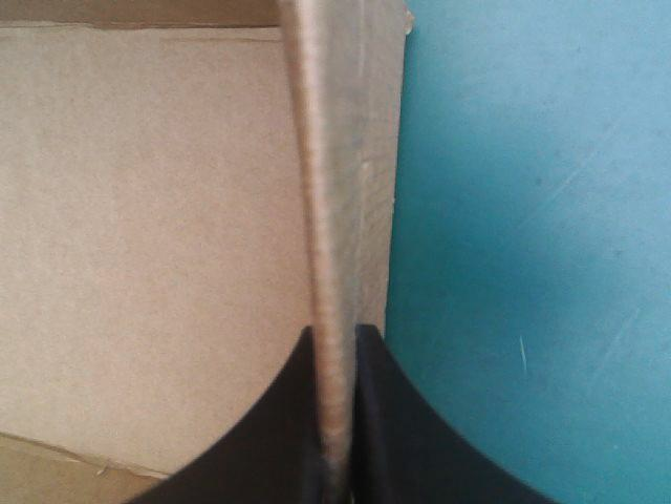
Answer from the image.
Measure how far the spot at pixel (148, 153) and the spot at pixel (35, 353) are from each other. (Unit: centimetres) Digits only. 10.9
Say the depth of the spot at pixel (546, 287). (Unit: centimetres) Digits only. 16.5
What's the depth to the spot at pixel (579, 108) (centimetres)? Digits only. 15.5
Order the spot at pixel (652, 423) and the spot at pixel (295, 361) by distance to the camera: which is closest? spot at pixel (295, 361)
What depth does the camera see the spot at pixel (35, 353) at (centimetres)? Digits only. 22.7
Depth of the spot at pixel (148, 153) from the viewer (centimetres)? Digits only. 19.1
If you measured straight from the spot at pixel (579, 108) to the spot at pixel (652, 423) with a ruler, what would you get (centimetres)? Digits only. 10.1
